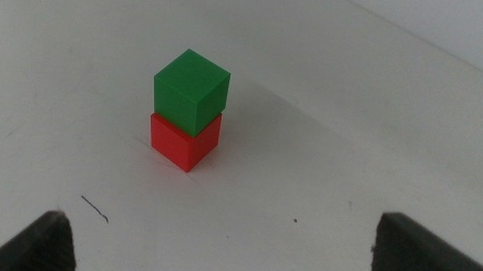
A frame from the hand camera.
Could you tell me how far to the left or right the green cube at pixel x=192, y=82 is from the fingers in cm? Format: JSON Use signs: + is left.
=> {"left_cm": 1.2}
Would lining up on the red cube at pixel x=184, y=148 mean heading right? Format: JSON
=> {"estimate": false}
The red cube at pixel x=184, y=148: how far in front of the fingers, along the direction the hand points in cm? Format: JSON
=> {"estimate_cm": 33.1}
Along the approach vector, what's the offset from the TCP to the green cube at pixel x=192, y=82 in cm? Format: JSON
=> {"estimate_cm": 31.2}
